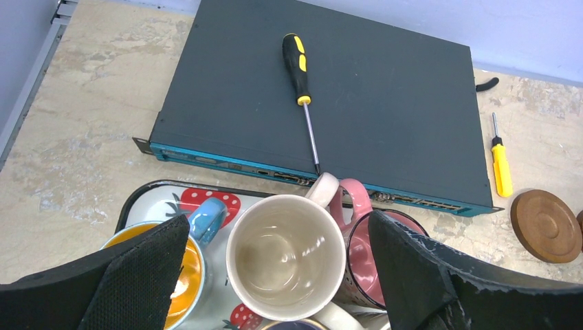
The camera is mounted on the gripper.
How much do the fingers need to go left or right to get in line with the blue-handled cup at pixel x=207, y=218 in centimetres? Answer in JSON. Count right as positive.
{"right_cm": -7.1}
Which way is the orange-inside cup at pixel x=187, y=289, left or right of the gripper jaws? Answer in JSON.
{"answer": "left"}
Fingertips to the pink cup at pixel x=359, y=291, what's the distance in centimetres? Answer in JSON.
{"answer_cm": 13.2}
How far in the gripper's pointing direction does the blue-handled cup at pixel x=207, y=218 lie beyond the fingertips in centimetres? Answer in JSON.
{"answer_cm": 6.2}
